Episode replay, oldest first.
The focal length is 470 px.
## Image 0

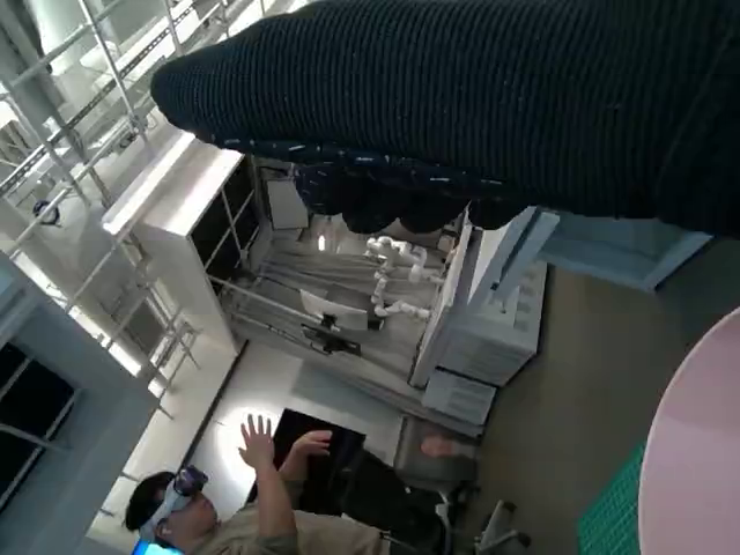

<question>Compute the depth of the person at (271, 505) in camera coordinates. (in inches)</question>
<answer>The person at (271, 505) sits about 45.1 inches away.</answer>
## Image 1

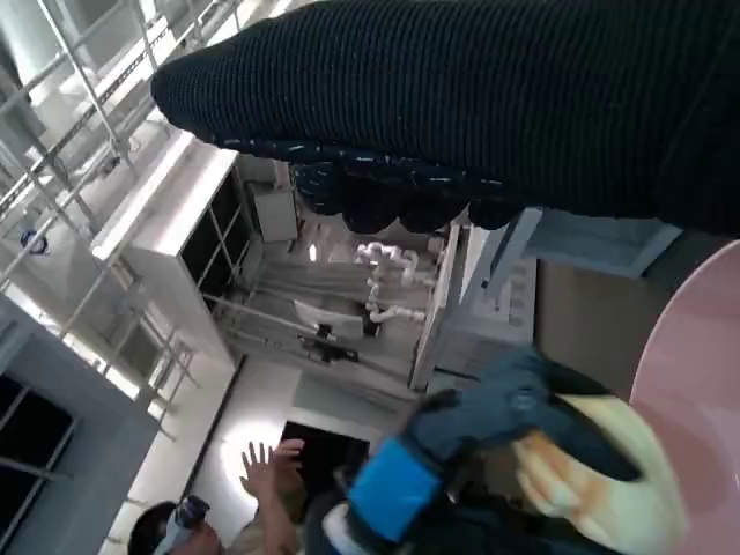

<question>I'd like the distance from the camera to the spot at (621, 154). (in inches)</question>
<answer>I'd estimate 3.7 inches.</answer>
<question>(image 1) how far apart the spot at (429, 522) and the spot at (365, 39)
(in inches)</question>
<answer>Somewhere around 7.5 inches.</answer>
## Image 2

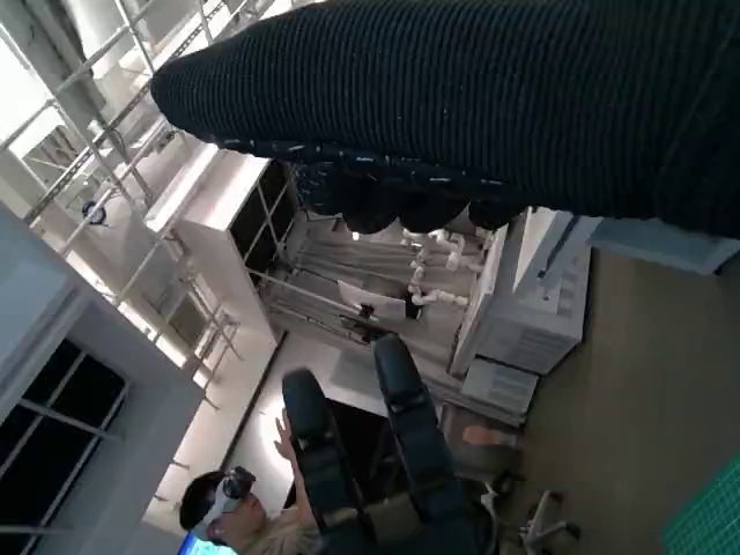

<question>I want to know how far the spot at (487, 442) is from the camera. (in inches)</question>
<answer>The depth is 160.0 inches.</answer>
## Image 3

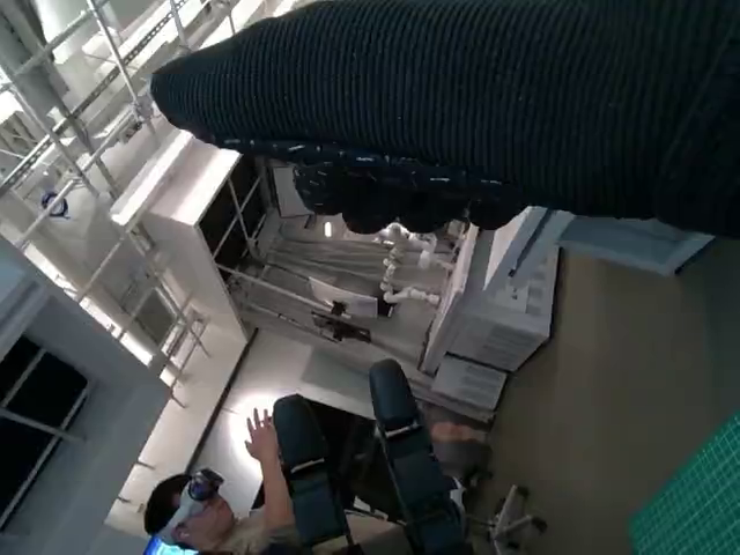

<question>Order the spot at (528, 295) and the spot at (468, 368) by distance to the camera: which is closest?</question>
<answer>The spot at (528, 295) sits closer.</answer>
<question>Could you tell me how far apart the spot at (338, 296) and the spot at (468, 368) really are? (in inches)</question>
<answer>I get 52.7 inches.</answer>
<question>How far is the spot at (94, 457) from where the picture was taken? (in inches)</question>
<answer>Roughly 117.8 inches from the viewpoint.</answer>
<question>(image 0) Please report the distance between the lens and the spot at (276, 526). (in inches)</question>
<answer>The camera is 44.3 inches from the spot at (276, 526).</answer>
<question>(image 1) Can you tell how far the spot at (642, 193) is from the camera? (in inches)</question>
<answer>Looks like 3.9 inches.</answer>
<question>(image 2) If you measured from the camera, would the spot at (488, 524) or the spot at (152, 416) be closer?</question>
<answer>That would be the spot at (488, 524).</answer>
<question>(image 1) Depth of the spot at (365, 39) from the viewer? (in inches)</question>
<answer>That's 4.1 inches.</answer>
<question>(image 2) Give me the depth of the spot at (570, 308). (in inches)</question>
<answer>I'd estimate 127.0 inches.</answer>
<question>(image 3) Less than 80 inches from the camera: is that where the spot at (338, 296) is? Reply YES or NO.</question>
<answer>NO.</answer>
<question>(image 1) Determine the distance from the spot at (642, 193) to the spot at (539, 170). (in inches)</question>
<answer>I'd say 0.9 inches.</answer>
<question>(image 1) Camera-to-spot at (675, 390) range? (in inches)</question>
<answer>Estimated at 11.9 inches.</answer>
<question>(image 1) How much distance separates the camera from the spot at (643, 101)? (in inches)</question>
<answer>It's roughly 3.5 inches from the lens.</answer>
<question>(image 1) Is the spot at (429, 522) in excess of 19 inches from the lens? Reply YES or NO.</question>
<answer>NO.</answer>
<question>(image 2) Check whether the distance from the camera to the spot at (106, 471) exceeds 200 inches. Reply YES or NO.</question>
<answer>NO.</answer>
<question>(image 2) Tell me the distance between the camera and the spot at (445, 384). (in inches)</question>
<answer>I'd estimate 171.1 inches.</answer>
